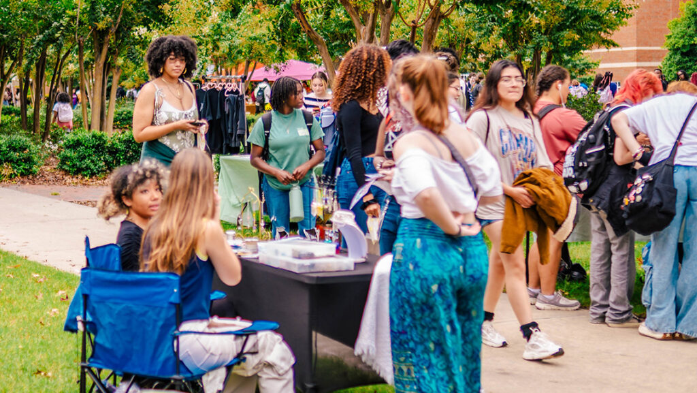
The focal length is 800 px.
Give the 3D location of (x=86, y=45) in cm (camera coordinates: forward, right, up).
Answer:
(2355, -777, 447)

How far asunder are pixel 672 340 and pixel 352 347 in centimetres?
274

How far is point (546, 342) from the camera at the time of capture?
5.14 meters

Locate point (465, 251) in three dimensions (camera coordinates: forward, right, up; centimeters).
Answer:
(340, 50, -24)

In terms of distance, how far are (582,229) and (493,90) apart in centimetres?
258

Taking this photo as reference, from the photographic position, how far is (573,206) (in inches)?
212

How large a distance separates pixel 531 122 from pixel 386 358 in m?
2.06

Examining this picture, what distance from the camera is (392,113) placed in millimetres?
3697

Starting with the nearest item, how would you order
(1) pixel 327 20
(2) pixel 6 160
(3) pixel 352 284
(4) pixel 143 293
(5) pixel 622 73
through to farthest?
(4) pixel 143 293 < (3) pixel 352 284 < (2) pixel 6 160 < (1) pixel 327 20 < (5) pixel 622 73

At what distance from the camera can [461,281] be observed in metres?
3.38

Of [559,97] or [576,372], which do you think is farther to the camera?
[559,97]

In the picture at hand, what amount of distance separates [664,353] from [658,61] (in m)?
55.8

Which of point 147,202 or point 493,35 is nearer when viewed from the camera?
point 147,202

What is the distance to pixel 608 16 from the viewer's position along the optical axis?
92.4ft

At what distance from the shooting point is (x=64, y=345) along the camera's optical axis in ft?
17.7

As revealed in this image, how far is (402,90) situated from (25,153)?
46.4ft

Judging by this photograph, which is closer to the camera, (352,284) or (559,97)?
(352,284)

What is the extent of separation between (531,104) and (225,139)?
6802 mm

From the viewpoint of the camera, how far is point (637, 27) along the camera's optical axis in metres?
55.2

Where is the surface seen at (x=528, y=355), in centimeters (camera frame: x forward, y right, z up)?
(518, 117, -104)

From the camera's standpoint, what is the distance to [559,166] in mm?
6684

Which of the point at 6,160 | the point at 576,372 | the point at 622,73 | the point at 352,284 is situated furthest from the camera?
the point at 622,73

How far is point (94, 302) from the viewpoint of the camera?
3.63 meters
